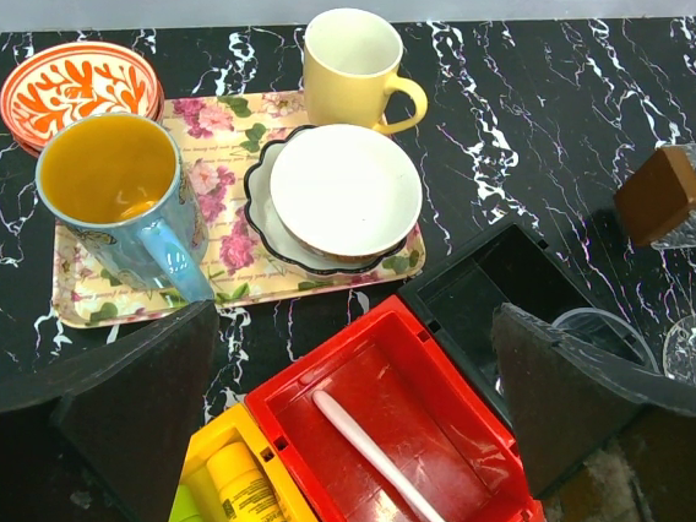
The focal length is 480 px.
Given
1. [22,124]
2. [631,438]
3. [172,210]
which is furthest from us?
[22,124]

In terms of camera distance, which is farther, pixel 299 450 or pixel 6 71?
pixel 6 71

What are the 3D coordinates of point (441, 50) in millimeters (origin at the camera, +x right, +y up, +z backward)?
(109, 243, -544)

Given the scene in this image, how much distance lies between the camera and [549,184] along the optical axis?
480 millimetres

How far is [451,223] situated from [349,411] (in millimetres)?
196

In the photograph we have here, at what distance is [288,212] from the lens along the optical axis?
13.56 inches

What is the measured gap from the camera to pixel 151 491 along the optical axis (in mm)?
105

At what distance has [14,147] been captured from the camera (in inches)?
16.94

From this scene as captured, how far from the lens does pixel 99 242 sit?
0.981ft

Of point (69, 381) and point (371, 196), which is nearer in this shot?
point (69, 381)

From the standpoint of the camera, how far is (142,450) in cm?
10.1

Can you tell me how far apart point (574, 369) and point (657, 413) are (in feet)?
0.083

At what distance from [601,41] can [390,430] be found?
546mm

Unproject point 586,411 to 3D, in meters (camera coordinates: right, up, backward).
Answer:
(0.045, -0.028, -0.089)

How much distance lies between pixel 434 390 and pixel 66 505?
28.4 centimetres

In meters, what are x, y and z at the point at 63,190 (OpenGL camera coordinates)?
(-0.183, 0.045, -0.307)

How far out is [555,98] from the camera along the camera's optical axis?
534 millimetres

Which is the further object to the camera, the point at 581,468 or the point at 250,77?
the point at 250,77

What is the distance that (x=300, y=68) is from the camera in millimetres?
509

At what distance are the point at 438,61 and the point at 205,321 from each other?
487 millimetres

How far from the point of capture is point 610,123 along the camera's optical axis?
1.731 feet

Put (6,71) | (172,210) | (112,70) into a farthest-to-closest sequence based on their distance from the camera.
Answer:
(6,71) > (112,70) > (172,210)

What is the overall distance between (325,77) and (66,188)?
0.667 ft
